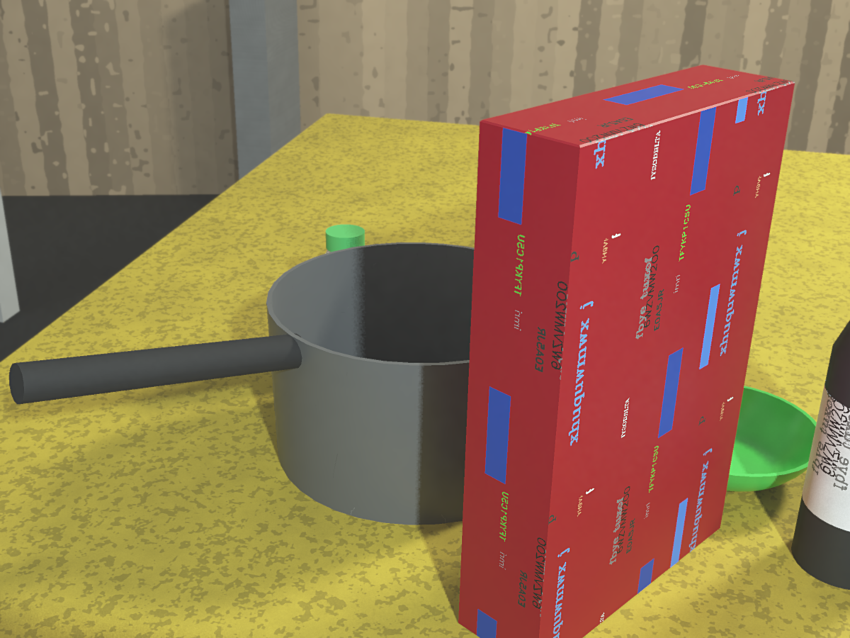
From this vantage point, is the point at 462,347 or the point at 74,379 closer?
the point at 74,379

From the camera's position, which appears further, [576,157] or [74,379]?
[74,379]

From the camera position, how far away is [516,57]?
3.593 m

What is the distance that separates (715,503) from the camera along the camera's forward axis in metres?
0.653

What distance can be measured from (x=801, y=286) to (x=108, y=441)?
66.4 centimetres

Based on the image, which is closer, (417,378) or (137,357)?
(137,357)

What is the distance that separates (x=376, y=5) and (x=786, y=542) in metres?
3.079

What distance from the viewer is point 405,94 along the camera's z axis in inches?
142.35

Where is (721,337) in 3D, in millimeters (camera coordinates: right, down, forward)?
(163, 10, 584)

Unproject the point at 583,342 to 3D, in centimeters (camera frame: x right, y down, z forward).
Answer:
(7.2, 1.1, 48.2)

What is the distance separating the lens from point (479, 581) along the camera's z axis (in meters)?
0.562

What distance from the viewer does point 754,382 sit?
0.850 metres

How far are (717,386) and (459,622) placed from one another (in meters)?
0.196

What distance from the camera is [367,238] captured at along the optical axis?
1126mm

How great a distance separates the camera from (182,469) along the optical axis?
0.720 meters

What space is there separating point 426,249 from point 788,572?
0.339 meters

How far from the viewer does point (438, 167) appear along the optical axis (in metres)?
1.362
